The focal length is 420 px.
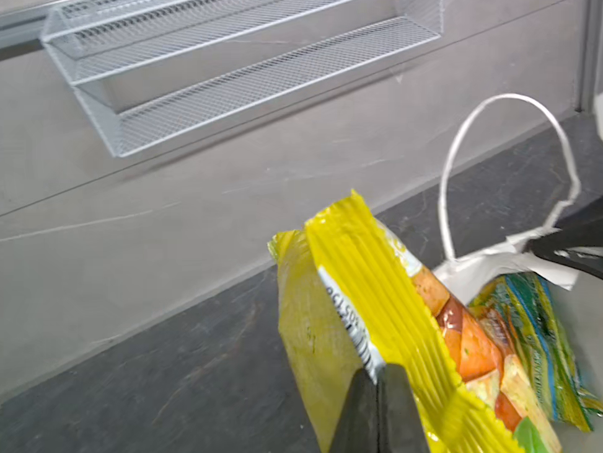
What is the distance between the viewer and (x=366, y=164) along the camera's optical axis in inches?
28.54

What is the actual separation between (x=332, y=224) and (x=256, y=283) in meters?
0.608

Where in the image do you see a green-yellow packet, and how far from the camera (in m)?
[539,337], 0.341 m

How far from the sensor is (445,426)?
9.3 centimetres

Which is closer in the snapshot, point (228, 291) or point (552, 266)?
point (552, 266)

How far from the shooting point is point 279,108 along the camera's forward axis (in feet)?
2.065

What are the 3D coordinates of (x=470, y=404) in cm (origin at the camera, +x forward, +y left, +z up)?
(9.3, -3.8, -3.6)

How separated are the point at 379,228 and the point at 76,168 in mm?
578

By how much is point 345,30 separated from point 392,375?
1.934 ft

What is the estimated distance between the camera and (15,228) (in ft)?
2.011

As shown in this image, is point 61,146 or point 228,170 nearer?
point 61,146

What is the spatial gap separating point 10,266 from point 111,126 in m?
0.254

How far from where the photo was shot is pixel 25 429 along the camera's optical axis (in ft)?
2.126

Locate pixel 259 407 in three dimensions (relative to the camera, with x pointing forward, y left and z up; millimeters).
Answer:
(552, 43, -195)

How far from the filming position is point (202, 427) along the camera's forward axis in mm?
561

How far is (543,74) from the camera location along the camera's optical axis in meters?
0.751

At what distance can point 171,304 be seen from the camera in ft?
2.426

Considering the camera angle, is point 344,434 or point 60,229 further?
point 60,229
